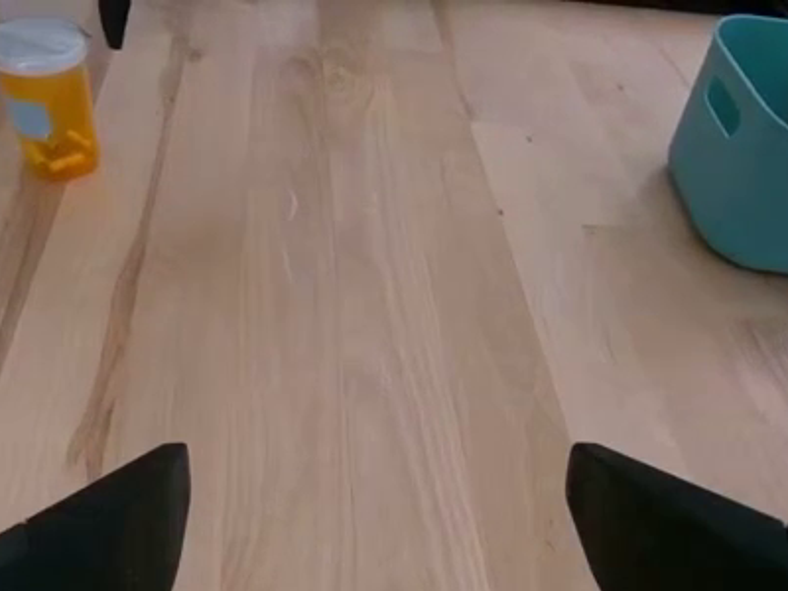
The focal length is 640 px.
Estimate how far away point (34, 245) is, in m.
0.30
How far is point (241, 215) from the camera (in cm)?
33.2
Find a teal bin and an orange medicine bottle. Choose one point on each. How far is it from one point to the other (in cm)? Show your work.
Teal bin: at (757, 178), depth ≈ 30.7 cm
Orange medicine bottle: at (34, 46), depth ≈ 29.3 cm
Gap in the image plane ≈ 34.9 cm
Depth gap = 30.7 - 29.3 = 1.4 cm
Straight-line distance = sqrt(gap in the image plane^2 + depth gap^2) = sqrt(34.9^2 + 1.4^2) = 34.9 cm
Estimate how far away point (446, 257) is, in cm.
32.8
